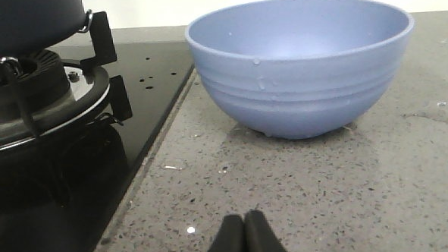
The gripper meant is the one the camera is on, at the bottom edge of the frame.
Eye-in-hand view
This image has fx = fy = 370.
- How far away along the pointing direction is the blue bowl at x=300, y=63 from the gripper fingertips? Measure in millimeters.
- 90 mm or so.
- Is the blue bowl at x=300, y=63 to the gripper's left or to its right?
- Easy: right.
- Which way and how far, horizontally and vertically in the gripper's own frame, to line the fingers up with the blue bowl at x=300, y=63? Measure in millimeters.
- Shift 29 mm right and 41 mm up.
